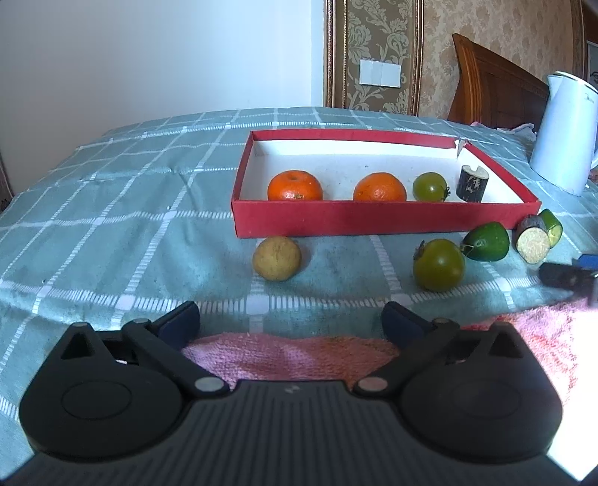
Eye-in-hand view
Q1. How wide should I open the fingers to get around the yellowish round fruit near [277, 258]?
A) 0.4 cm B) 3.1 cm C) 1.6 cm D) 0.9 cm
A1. B

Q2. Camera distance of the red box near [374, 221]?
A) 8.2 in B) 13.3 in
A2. A

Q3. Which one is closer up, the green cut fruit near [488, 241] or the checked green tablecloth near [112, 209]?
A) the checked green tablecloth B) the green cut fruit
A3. B

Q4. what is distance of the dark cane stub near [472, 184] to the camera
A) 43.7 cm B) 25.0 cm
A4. B

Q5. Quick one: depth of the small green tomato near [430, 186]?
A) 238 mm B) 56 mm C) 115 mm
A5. A

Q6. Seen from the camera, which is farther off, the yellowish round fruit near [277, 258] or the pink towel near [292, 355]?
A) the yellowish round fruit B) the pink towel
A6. A

